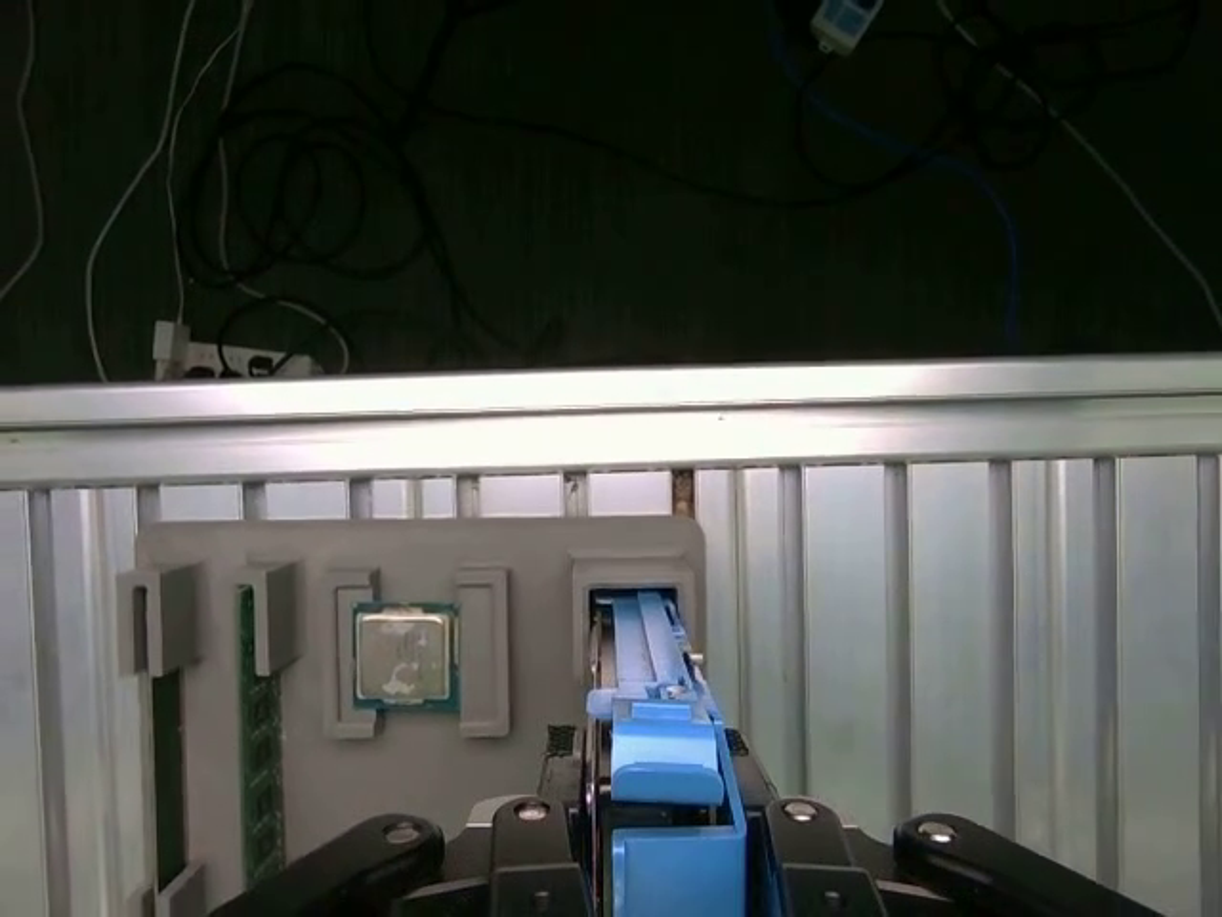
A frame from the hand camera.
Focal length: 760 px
[INFO] the square chip - width: 3.4 centimeters
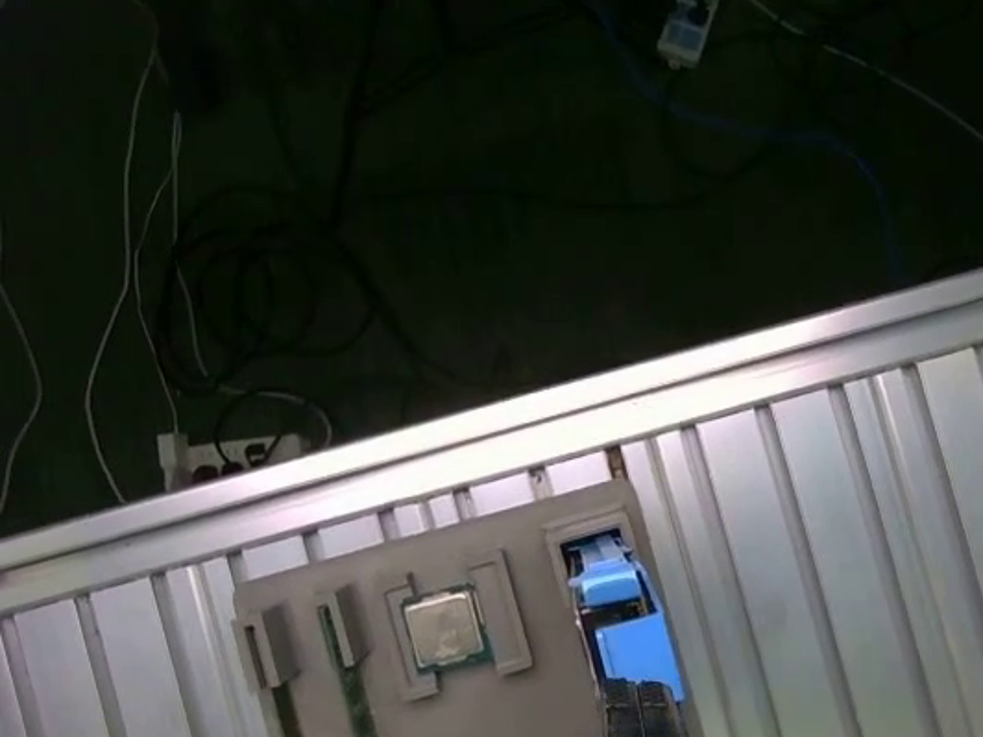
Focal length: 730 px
[INFO] the processor chip - width: 3.4 centimeters
